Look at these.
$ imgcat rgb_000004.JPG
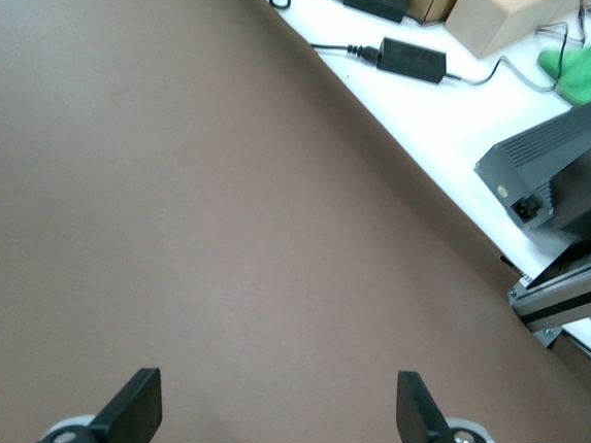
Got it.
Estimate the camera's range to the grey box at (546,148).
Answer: around 0.526 m
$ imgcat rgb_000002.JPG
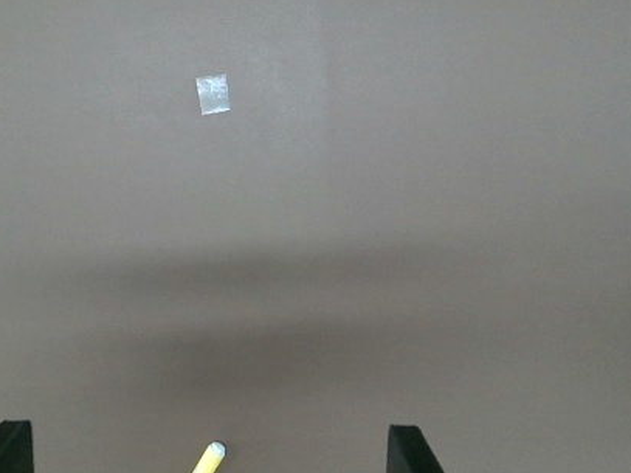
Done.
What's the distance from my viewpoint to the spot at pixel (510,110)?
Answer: around 0.503 m
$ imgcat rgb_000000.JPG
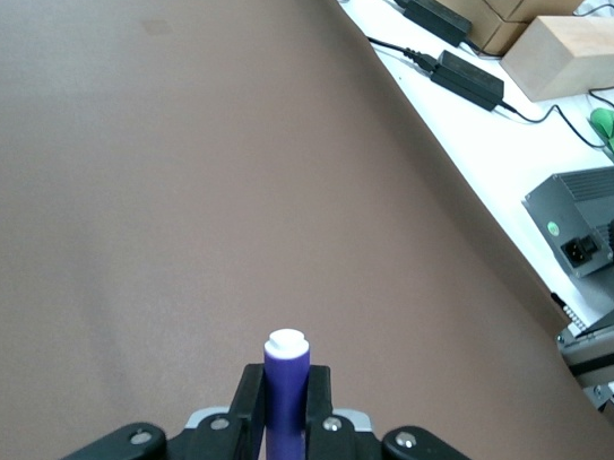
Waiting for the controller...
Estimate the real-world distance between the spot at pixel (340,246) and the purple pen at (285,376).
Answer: around 0.268 m
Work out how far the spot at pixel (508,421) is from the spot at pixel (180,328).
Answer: around 0.285 m
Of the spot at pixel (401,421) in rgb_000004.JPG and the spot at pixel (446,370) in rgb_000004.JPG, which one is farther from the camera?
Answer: the spot at pixel (446,370) in rgb_000004.JPG
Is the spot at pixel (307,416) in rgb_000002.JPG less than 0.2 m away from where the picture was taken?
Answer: no
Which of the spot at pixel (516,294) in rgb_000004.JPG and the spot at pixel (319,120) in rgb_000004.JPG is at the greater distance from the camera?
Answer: the spot at pixel (319,120) in rgb_000004.JPG
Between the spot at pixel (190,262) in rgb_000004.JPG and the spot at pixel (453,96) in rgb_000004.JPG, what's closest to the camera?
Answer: the spot at pixel (190,262) in rgb_000004.JPG
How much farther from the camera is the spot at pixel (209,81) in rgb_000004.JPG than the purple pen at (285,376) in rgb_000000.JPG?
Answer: 0.403 m
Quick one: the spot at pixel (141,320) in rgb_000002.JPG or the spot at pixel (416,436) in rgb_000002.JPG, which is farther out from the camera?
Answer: the spot at pixel (141,320) in rgb_000002.JPG
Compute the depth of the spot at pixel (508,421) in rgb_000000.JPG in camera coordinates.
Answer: around 0.371 m
